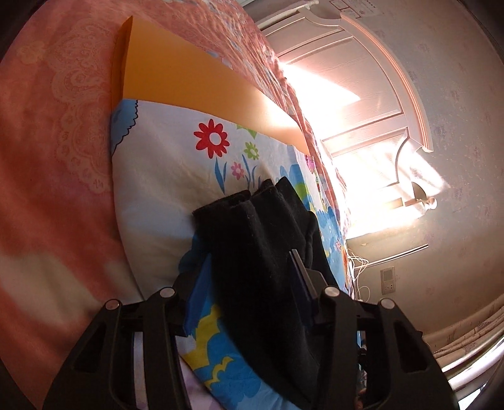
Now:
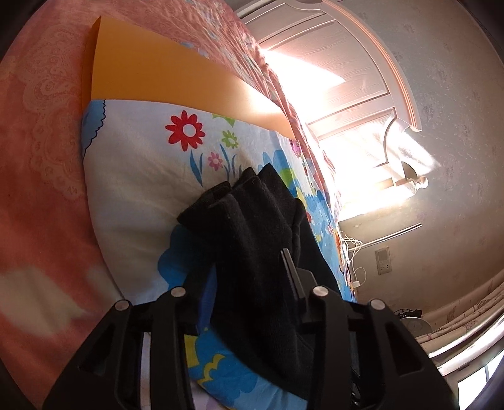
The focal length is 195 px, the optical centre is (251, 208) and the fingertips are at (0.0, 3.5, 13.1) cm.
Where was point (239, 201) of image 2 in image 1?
[256, 206]
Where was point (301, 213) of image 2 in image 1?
[314, 224]
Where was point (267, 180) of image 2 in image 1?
[283, 191]
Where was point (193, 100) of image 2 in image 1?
[219, 110]
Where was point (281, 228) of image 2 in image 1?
[295, 236]
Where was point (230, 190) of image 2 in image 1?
[249, 198]
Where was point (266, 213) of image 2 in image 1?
[281, 220]
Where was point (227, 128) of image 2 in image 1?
[250, 139]
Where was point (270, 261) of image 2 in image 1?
[283, 265]
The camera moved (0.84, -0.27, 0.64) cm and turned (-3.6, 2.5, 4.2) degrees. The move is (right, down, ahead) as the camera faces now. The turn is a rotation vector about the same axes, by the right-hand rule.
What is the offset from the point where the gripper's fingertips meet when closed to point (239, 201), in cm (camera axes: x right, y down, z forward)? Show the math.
Same point in image 1: (256, 206)
Lens distortion: small
Corrected for the turn = (256, 206) rotated by (3.6, -2.5, -4.2) degrees = (247, 194)
Parallax in x = 247 − 239 = 8 px, too small to triangulate
Depth by eye ≈ 15.1 cm
Right of the camera = (x − centre x) × depth / focal length = (239 − 251) × 15.1 / 195 = -0.9 cm
Down from the camera = (y − centre y) × depth / focal length = (201 − 208) × 15.1 / 195 = -0.5 cm
Offset = (right, down, depth) − fingertips = (-0.9, -0.5, 15.1) − (0.0, 3.5, 13.1) = (-0.9, -4.0, 2.0) cm
Between the fingers? no
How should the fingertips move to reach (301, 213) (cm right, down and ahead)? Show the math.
Same point in image 1: (314, 224)
Lens distortion: small
Corrected for the turn = (314, 224) rotated by (3.6, -2.5, -4.2) degrees = (305, 207)
Parallax in y = 207 − 213 = -6 px, too small to triangulate
Depth by eye ≈ 20.7 cm
Right of the camera ≈ 5.5 cm
Down from the camera ≈ 0.6 cm
Offset = (right, down, depth) − fingertips = (5.5, 0.6, 20.7) − (0.0, 3.5, 13.1) = (5.5, -2.9, 7.6) cm
Between the fingers? no
